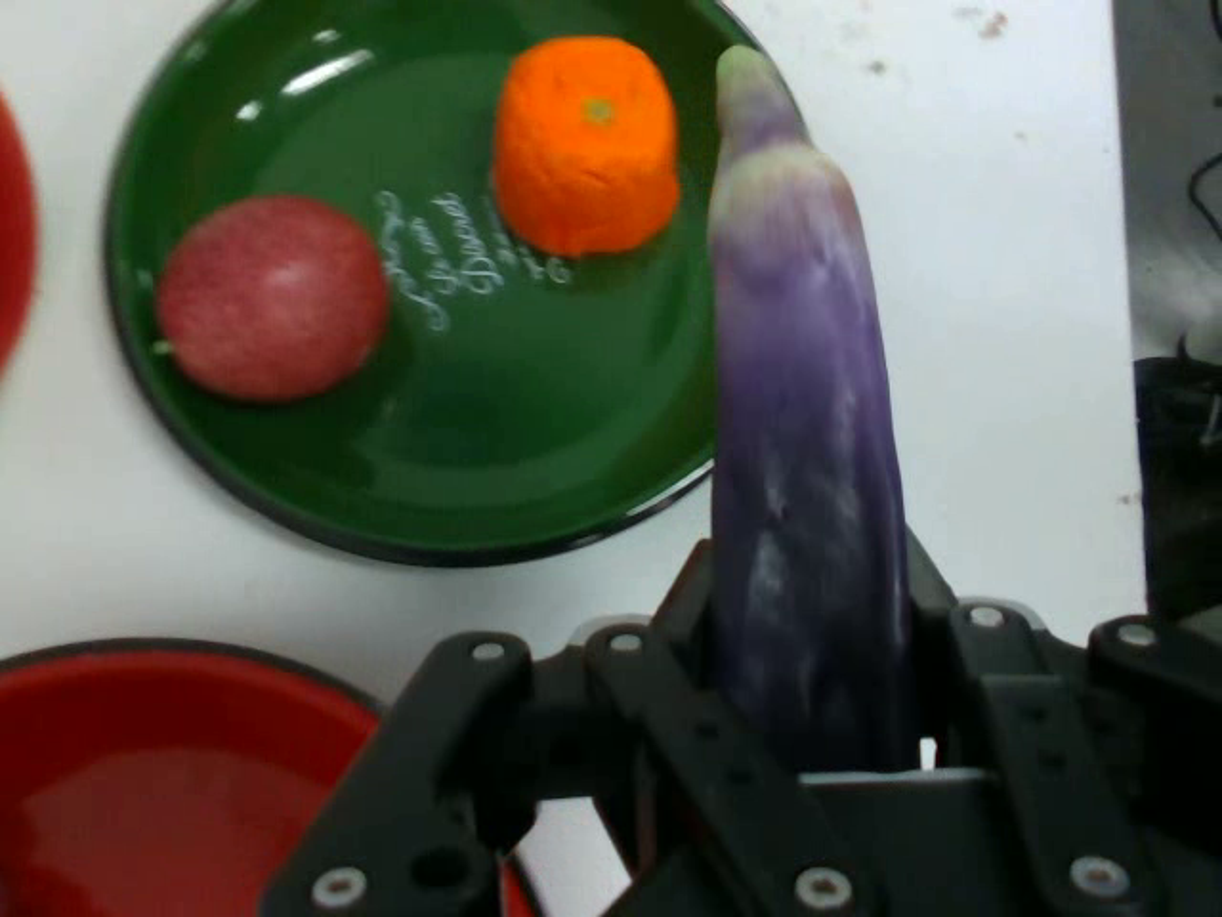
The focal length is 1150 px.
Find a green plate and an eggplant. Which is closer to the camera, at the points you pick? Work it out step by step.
Green plate: at (384, 438), depth ~ 34.8 cm
Eggplant: at (802, 459), depth ~ 15.8 cm
Depths: 15.8 < 34.8
Closer: eggplant
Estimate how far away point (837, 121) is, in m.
0.390
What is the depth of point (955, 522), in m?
0.352
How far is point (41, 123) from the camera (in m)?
0.378
